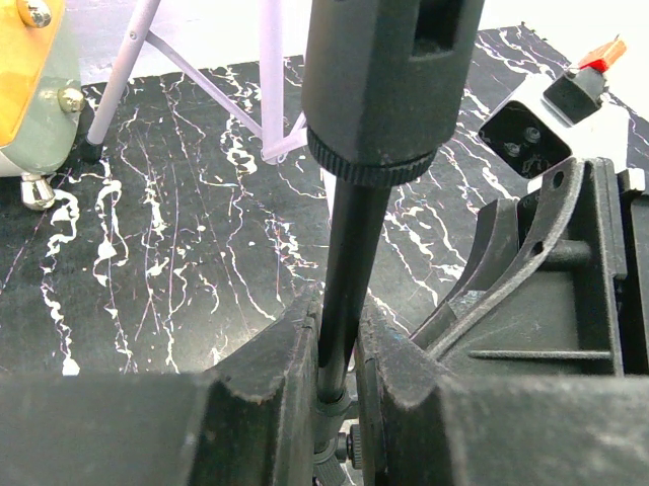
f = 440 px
**What's the distance from my viewpoint to the point at 114,309?**
14 inches.

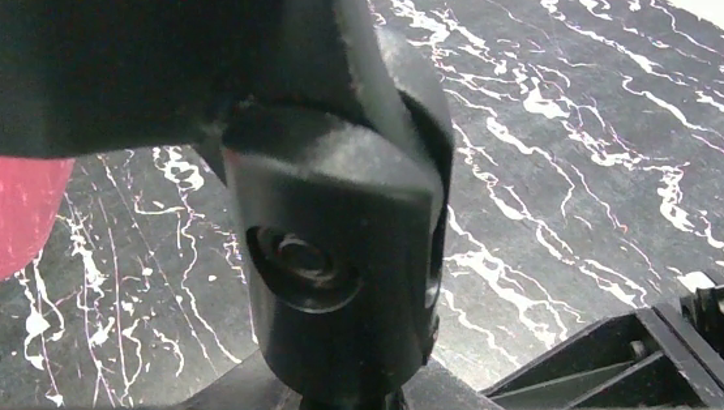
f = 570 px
**What's the distance from my viewpoint to the point at 279,129?**
2 inches.

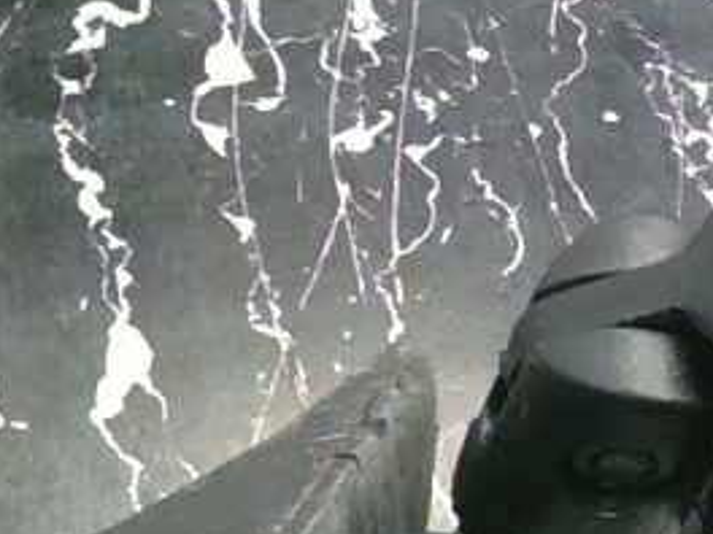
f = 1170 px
**What's the distance from my viewpoint to the point at 371,173?**
14 inches.

